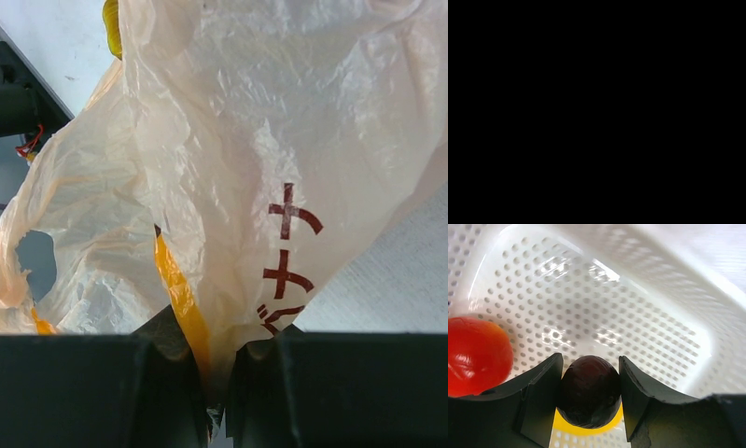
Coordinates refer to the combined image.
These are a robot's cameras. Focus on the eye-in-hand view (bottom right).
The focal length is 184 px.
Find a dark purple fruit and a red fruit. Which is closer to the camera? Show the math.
Dark purple fruit: at (589, 392), depth ≈ 12.8 cm
Red fruit: at (476, 356), depth ≈ 16.0 cm
Comparison: 12.8 < 16.0
Closer: dark purple fruit
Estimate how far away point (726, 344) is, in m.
0.208
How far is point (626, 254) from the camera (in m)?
0.167
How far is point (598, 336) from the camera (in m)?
0.225
